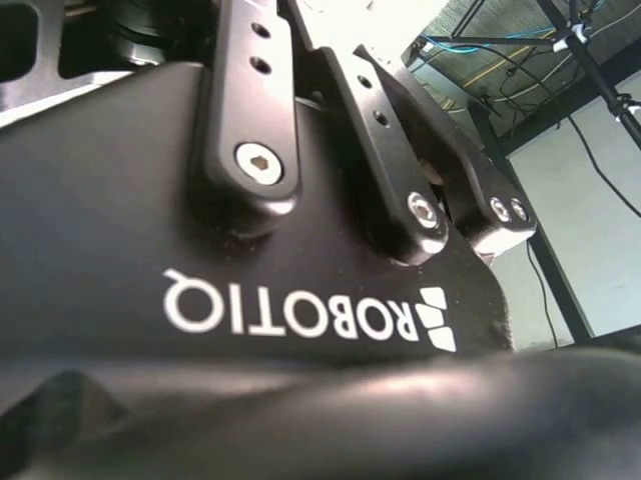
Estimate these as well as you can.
**Question:** What's the spatial distance between the point at (343, 341) and the point at (629, 303)?
A. 485 cm
B. 143 cm
C. 263 cm
**Answer:** B. 143 cm

**Question:** Please tell me the depth of the point at (439, 45) as seen from the camera.
A. 61 cm
B. 174 cm
C. 103 cm
**Answer:** C. 103 cm

**Question:** Tell which is farther away: the point at (527, 154) or the point at (629, 303).
A. the point at (629, 303)
B. the point at (527, 154)
**Answer:** B. the point at (527, 154)

**Question:** From this vantage point, how far off is the point at (381, 342)?
A. 7 cm
B. 15 cm
C. 3 cm
D. 2 cm
**Answer:** A. 7 cm

**Question:** Between the point at (242, 199) and the point at (311, 212), what's the distance? Round it.
**Answer:** 2 cm

